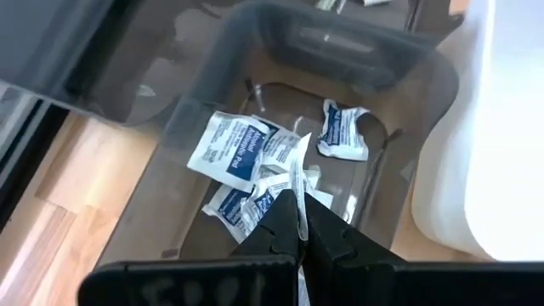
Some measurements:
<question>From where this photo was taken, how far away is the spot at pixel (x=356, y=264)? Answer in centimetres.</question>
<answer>5.6 centimetres.</answer>
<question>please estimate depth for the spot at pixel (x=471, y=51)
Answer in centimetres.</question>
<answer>15.7 centimetres.</answer>
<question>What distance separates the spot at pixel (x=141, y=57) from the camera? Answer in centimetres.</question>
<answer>25.6 centimetres.</answer>
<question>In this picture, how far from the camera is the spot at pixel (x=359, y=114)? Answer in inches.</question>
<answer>8.5 inches.</answer>
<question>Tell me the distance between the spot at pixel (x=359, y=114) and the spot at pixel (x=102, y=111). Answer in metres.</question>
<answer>0.222 metres.</answer>
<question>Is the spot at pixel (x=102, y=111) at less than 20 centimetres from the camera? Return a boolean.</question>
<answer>False</answer>
